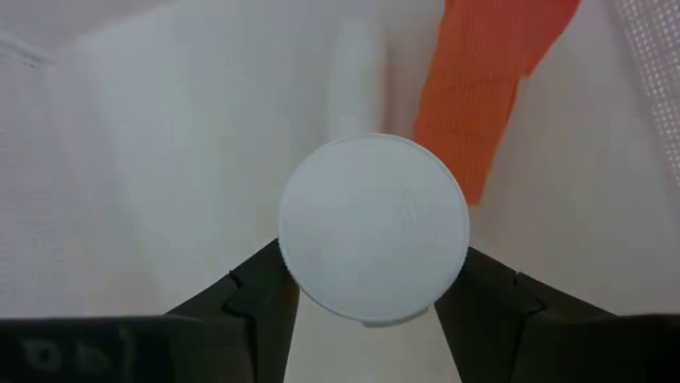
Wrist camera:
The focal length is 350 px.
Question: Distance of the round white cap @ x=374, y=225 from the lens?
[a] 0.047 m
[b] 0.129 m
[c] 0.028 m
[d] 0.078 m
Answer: d

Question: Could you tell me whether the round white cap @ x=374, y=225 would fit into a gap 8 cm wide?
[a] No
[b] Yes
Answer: b

